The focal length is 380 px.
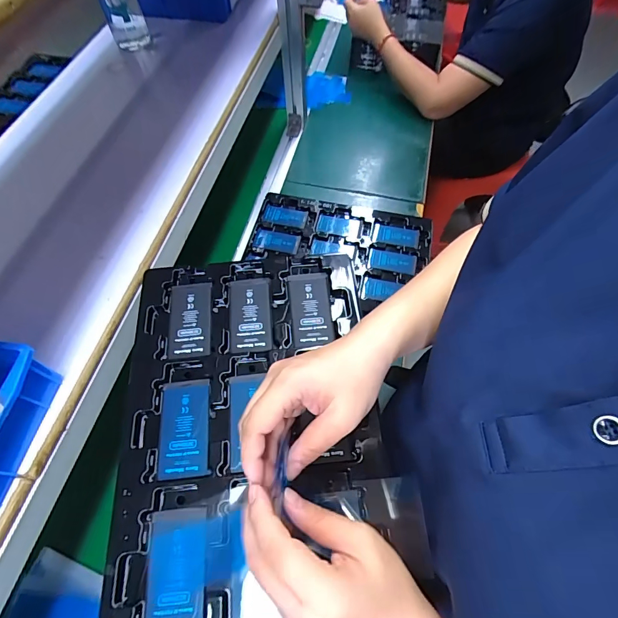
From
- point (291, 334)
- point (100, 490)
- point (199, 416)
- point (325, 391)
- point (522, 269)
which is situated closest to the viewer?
point (522, 269)

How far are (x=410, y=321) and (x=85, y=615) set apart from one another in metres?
0.527

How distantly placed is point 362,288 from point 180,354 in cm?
36.5

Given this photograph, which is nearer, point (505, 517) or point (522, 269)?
point (505, 517)

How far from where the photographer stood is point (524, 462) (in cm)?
18.3

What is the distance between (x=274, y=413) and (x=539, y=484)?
0.491 feet

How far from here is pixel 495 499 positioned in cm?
18.9

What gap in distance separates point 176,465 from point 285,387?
146 millimetres

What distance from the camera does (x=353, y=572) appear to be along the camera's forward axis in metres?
0.225

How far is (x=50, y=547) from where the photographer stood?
49.3 cm

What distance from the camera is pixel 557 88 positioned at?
0.946 metres

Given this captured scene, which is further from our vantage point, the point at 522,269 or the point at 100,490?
the point at 100,490

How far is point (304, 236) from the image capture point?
0.705 meters

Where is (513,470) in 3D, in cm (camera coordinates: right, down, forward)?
(10.1, 8.0, 18.5)

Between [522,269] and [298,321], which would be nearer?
[522,269]

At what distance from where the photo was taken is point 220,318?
394 millimetres

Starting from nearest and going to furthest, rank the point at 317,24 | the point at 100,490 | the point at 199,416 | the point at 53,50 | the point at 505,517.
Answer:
1. the point at 505,517
2. the point at 199,416
3. the point at 100,490
4. the point at 53,50
5. the point at 317,24

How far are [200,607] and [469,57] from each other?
99.4 centimetres

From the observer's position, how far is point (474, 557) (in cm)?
19.4

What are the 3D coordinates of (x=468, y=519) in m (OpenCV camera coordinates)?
(0.085, 0.113, 0.201)

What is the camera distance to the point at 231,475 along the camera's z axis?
31.5 cm

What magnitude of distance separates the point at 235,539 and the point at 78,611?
32.8 cm

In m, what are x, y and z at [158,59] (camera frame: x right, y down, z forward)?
(-0.266, -0.441, 0.663)
